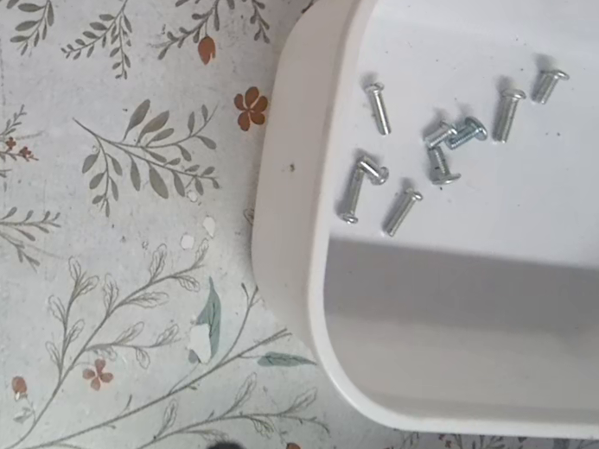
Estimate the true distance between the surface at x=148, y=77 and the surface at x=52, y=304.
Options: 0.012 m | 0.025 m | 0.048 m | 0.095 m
0.095 m
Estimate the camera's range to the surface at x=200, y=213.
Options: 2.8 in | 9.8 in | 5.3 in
9.8 in
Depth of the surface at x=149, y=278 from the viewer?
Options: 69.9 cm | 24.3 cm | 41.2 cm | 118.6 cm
24.3 cm
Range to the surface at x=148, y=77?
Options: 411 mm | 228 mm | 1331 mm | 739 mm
228 mm
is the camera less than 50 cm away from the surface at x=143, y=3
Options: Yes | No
Yes
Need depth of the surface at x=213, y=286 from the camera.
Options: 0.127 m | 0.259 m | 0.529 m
0.259 m
